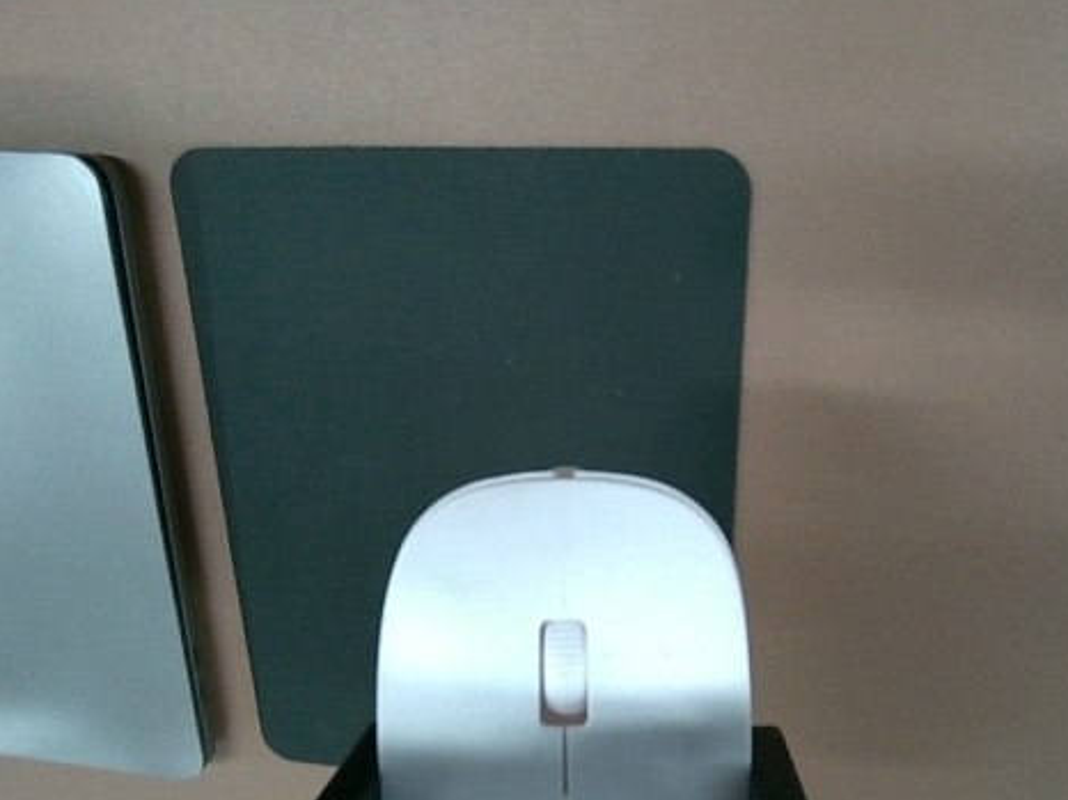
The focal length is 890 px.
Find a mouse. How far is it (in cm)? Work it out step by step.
Location: (564, 714)
Edges: (377, 734), (750, 734)
Size in pixels = 750 - 377 = 373 px
Physical size ≈ 5.7 cm
Depth = focal length × physical size / size in pixels = 890 × 5.7 / 373 = 13.6 cm
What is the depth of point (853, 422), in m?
0.243
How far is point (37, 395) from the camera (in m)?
0.267
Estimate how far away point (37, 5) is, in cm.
23.7
